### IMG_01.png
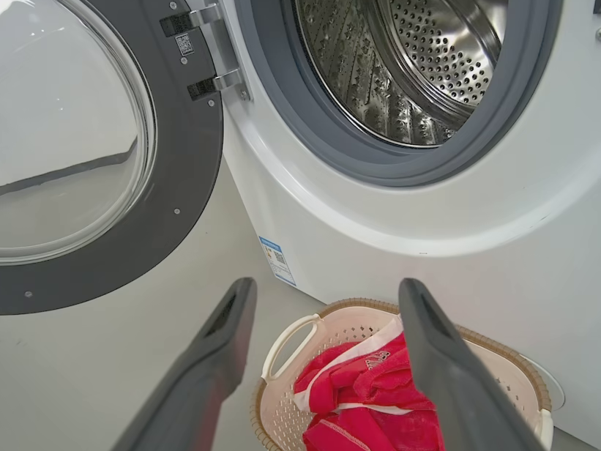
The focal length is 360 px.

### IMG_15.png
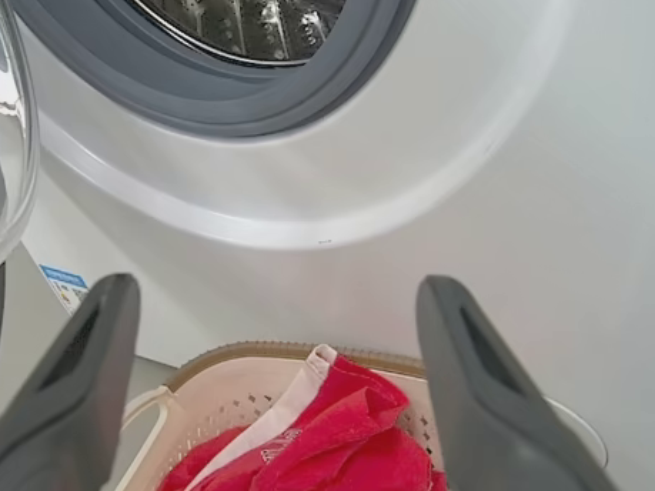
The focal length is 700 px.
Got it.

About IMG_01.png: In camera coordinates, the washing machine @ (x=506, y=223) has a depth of thirty centimetres.
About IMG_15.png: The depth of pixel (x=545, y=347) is forty-two centimetres.
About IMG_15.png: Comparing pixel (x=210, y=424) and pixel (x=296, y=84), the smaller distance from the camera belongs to pixel (x=296, y=84).
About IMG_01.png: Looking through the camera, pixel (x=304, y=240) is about fifty-seven centimetres away.
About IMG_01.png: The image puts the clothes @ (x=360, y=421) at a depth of thirty-nine centimetres.
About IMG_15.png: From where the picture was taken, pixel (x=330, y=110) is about forty centimetres away.
